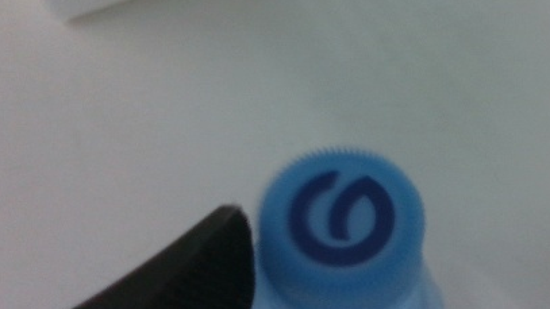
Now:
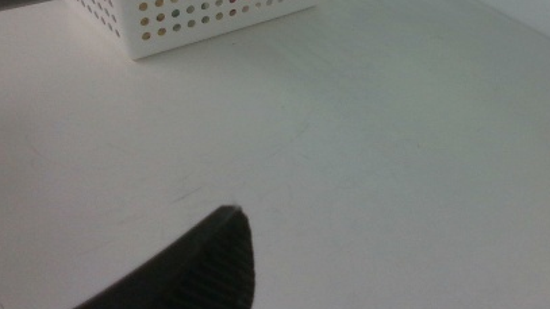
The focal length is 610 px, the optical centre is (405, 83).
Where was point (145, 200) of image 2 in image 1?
out of view
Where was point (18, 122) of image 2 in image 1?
out of view
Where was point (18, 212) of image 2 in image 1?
out of view
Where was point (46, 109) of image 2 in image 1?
out of view
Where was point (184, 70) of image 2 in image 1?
[146, 43]
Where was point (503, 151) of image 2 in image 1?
out of view
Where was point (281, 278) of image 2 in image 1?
out of view
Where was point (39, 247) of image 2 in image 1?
out of view
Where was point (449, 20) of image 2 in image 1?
out of view
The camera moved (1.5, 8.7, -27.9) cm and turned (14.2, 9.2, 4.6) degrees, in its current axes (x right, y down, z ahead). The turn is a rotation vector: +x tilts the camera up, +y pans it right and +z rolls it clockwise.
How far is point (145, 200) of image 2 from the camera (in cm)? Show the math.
In image 1: out of view, so can't triangulate
Depth ≈ 45.3 cm
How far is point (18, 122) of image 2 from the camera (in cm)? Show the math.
In image 1: out of view, so can't triangulate
Depth ≈ 50.7 cm
